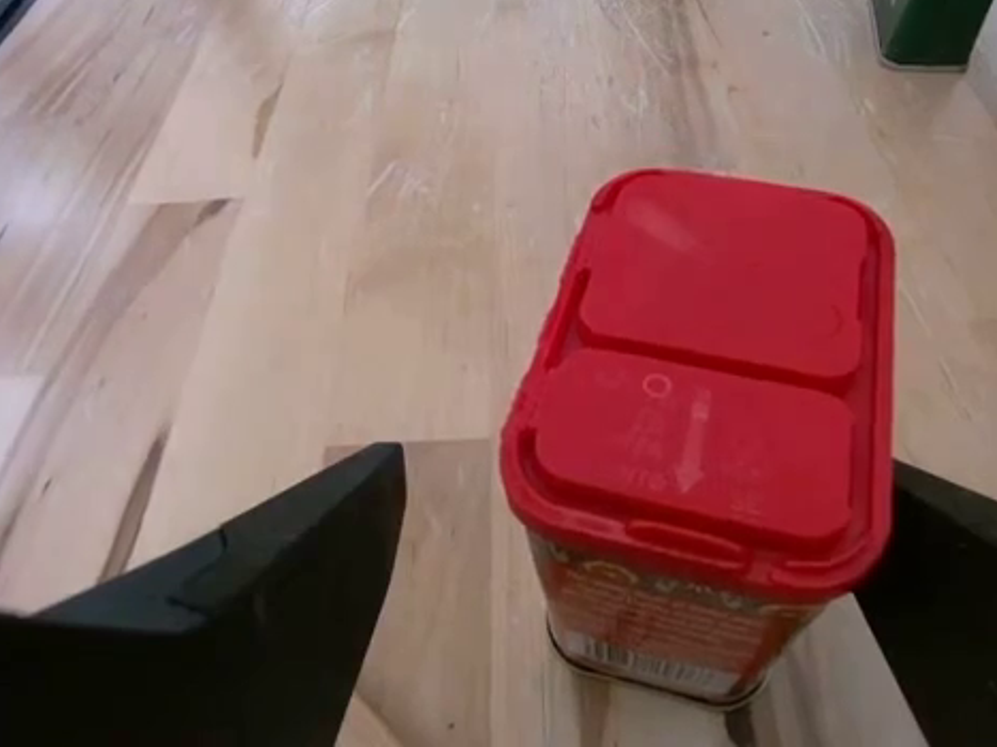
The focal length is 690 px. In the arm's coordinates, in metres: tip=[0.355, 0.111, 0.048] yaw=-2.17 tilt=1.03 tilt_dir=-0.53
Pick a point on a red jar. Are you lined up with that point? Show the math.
Red jar: at (703, 440)
Going straight down, the gripper lands at: (624, 483)
Gap right in the picture ~ 0.010 m
Gap up in the picture ~ -0.010 m (as if seen from straight overhead; perspective puts the point's pixel above the landing spot)
Picture right, in the arm's axes = (cos(yaw), sin(yaw)) = (cos(-2.17), sin(-2.17)) = (-0.564, -0.826)
Picture up, in the arm's axes = (-sin(yaw), cos(yaw)) = (0.826, -0.564)
Move = gap right * picture right + gap up * picture up = 0.010 * (-0.564, -0.826) + (-0.010) * (0.826, -0.564) = (-0.014, -0.003) m
Target = tip + move = (0.355, 0.111) + (-0.014, -0.003) = (0.341, 0.108) m
Distance to move = sqrt((-0.014)**2 + (-0.003)**2) = 0.014 m
Lined up (within 0.02 m)? 0.014 < 0.02, so yes
